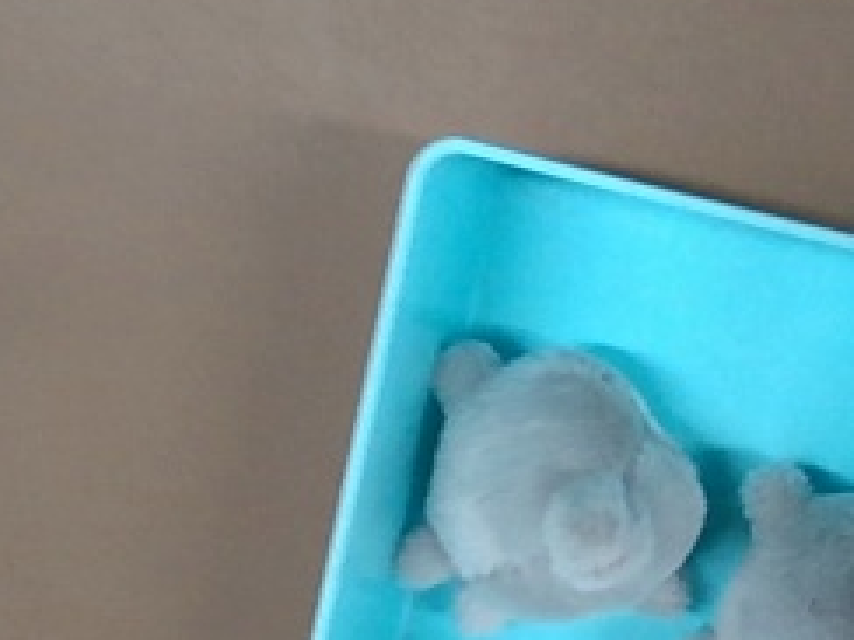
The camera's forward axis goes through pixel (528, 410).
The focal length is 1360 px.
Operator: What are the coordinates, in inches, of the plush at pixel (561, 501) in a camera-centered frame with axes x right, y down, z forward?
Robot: (0.4, 1.1, 16.1)
